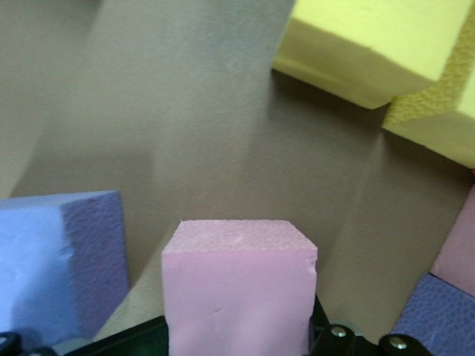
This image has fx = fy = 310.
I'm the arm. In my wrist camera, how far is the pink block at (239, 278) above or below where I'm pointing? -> up: 3cm
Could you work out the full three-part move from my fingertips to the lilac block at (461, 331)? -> right: 11cm; down: 0cm; back: 2cm
